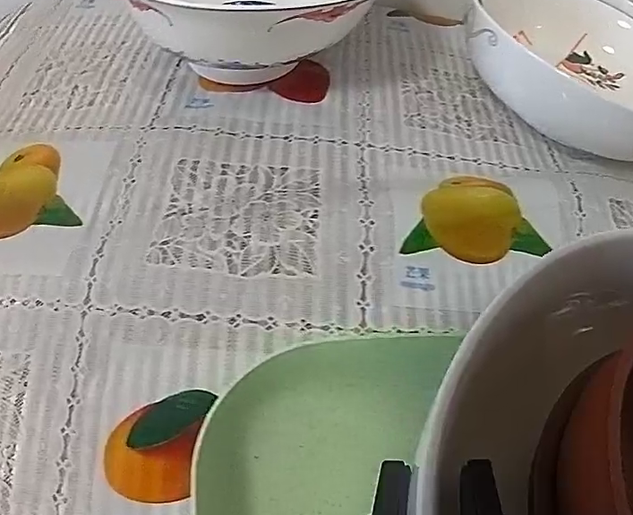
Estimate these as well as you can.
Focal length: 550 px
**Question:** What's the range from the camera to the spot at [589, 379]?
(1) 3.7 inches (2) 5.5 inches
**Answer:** 1

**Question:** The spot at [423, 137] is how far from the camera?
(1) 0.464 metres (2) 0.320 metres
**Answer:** 2

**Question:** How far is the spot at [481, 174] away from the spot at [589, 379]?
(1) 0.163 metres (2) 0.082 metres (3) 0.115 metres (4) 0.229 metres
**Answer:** 4

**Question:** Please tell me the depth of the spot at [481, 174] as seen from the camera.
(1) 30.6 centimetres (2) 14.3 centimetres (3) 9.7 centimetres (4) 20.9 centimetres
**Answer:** 1

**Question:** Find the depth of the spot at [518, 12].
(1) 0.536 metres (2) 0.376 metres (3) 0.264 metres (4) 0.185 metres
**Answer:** 2

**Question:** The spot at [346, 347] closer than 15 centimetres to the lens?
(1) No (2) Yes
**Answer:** 1

